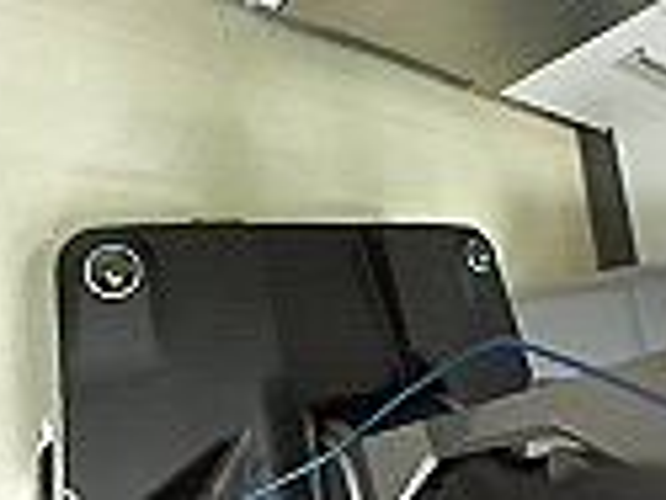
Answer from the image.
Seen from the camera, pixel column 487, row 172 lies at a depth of 1.305 meters.
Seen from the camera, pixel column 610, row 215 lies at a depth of 1.435 meters.
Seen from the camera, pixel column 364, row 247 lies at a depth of 0.715 meters.
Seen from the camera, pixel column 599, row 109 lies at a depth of 1.361 meters.
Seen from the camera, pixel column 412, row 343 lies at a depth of 0.651 meters.
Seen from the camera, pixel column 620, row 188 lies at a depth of 1.419 meters.
